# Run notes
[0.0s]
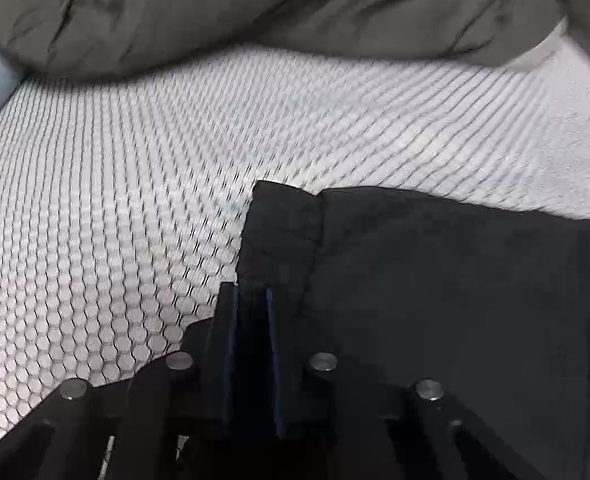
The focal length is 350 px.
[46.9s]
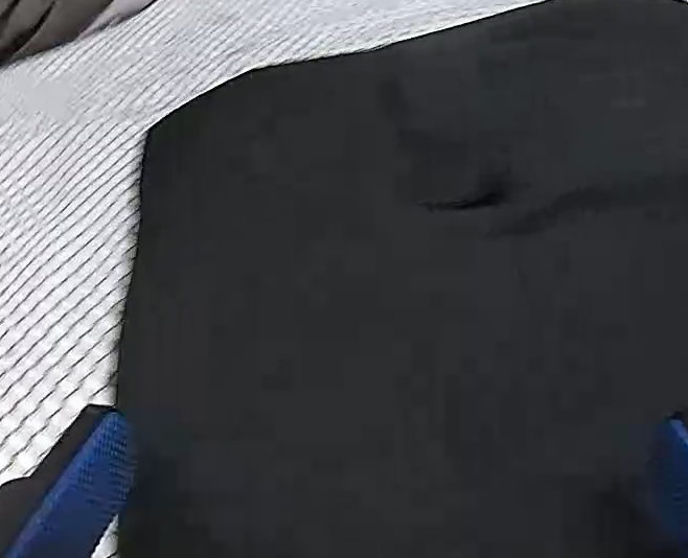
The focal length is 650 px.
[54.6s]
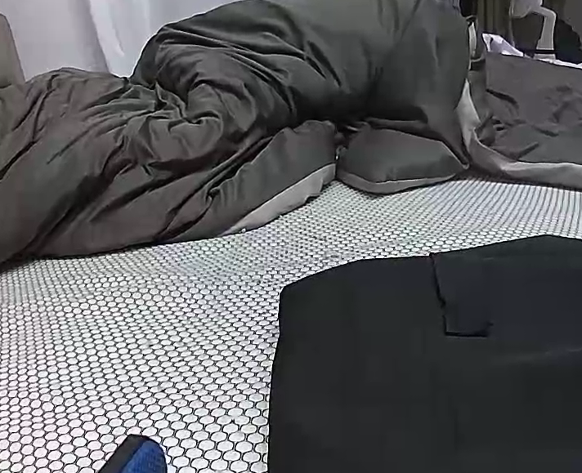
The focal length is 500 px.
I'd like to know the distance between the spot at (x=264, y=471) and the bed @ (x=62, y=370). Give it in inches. 8.6 inches
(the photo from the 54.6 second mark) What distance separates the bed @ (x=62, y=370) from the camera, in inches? 15.0 inches
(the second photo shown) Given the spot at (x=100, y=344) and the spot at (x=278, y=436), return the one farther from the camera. the spot at (x=100, y=344)
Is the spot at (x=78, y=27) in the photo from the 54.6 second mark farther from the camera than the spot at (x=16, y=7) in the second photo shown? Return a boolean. true
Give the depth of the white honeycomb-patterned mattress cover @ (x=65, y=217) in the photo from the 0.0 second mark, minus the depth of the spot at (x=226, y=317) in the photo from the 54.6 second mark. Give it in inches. -9.2 inches
